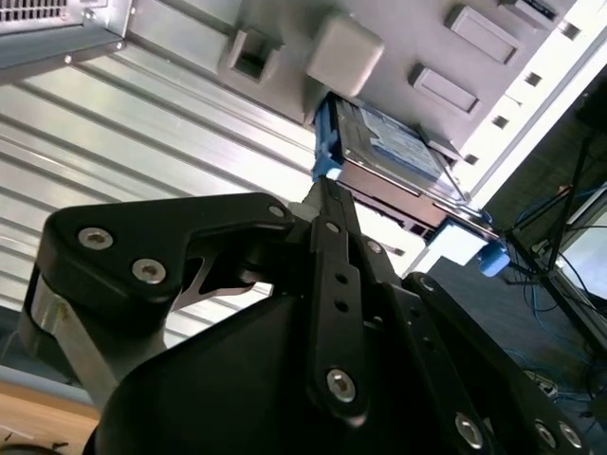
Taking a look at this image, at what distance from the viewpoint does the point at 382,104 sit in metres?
0.308

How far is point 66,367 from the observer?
3.22 inches

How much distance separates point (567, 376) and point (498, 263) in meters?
1.997

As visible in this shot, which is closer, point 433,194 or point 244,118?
point 433,194

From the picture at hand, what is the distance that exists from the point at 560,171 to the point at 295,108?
115.4 cm

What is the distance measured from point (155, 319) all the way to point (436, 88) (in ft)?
0.943

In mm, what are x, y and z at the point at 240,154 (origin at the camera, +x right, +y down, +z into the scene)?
(-57, -65, 346)

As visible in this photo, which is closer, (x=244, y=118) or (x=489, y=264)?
(x=489, y=264)

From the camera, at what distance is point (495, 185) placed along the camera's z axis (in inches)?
13.88

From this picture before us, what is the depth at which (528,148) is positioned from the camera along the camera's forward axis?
33.2 cm

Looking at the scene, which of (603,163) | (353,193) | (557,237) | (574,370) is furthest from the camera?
(574,370)

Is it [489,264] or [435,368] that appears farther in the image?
[489,264]

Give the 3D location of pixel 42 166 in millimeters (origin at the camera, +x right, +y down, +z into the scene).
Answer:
(-251, -57, 358)

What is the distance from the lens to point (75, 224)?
0.075 meters

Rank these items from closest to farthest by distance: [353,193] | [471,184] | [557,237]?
[353,193], [471,184], [557,237]

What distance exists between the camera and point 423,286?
11.4cm

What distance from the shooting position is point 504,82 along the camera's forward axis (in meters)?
0.296

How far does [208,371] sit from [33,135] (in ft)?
1.242

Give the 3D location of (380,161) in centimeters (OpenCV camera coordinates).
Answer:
(4.2, -3.4, 20.0)

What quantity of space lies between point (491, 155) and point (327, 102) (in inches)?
6.58

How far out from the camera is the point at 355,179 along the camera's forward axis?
188 millimetres

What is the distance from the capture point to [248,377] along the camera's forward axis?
66 mm

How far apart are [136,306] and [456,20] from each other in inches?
11.48
